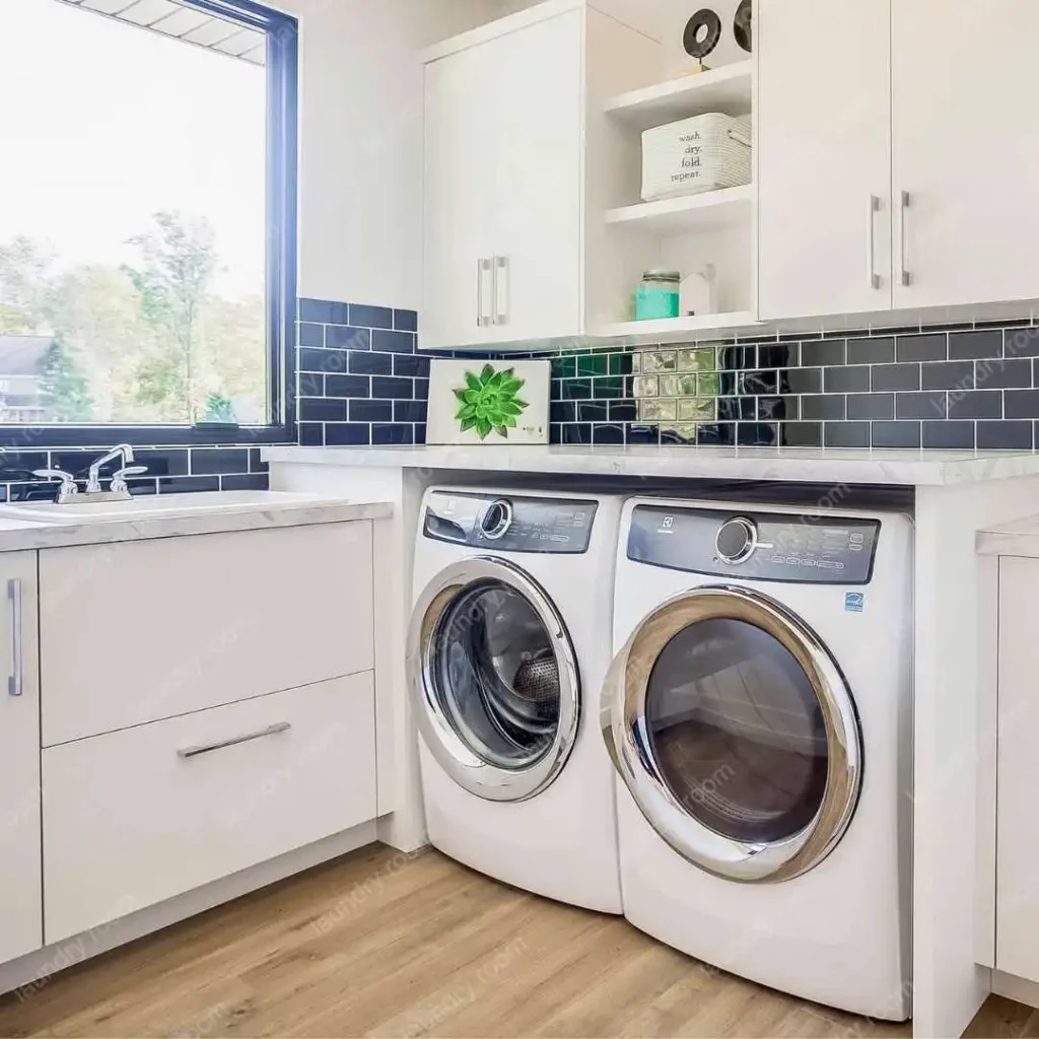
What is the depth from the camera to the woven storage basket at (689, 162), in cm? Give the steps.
Opposite edges: (641, 163), (751, 144)
Real size parallel to the image plane ≈ 28.1 cm
Size in the image = √((751 - 641)² + (163 - 144)²) = 112 px
Focal length ≈ 980 px
Depth = focal length · real size / size in the image = 980 · 28.1 / 112 = 245.9 cm
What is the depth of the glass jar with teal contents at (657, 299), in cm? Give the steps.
Opposite edges: (654, 270), (654, 320)
Real size parallel to the image plane ≈ 13.4 cm
Size in the image = 320 - 270 = 50 px
Depth = focal length · real size / size in the image = 980 · 13.4 / 50 = 262.6 cm
